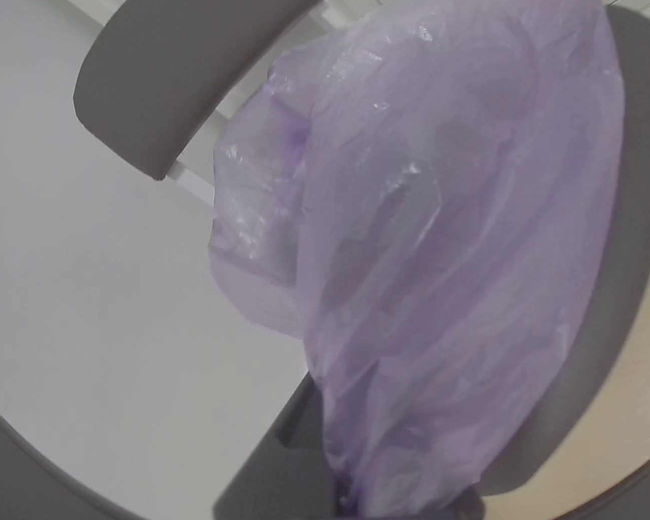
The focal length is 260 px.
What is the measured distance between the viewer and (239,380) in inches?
22.24

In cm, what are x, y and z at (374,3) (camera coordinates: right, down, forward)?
(7.6, -42.9, 30.4)

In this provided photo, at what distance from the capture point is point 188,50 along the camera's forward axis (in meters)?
0.239

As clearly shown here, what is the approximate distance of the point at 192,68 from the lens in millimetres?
249

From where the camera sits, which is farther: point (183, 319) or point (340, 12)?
point (183, 319)

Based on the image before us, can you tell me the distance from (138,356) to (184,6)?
0.586m

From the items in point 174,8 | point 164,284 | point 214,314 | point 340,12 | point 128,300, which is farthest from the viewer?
point 214,314

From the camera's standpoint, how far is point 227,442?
1.597 ft

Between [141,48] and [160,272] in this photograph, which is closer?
[141,48]

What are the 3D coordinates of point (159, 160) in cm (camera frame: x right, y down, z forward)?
(-21.2, -11.7, 28.3)

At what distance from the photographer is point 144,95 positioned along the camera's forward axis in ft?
0.790

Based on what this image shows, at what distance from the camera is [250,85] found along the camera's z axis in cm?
45.8

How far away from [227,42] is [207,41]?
1.05 inches

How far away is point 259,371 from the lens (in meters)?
0.608

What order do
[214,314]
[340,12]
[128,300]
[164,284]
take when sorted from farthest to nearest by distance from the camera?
[214,314] → [164,284] → [128,300] → [340,12]

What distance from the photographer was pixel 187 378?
49.1cm

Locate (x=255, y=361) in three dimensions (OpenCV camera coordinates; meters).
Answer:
(-0.167, 0.246, 0.611)

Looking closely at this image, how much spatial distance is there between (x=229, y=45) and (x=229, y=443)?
0.703 meters

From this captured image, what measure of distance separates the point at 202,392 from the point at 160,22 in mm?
636

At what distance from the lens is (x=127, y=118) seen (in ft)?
0.800

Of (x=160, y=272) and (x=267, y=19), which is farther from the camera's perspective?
(x=160, y=272)

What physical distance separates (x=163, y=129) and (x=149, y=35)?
0.128 m

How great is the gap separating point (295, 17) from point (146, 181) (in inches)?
19.69
